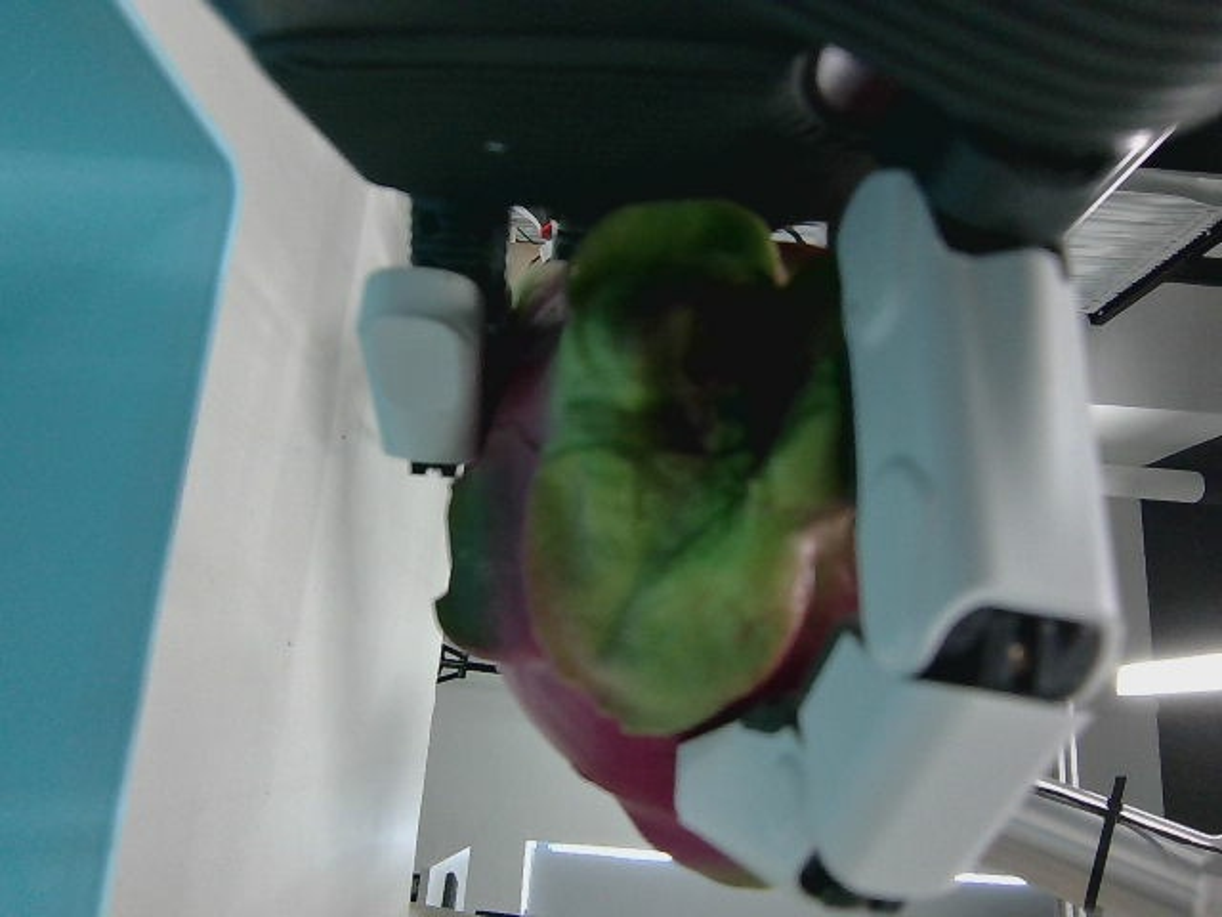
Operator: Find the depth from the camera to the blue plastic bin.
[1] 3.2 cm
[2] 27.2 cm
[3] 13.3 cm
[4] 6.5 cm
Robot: 2
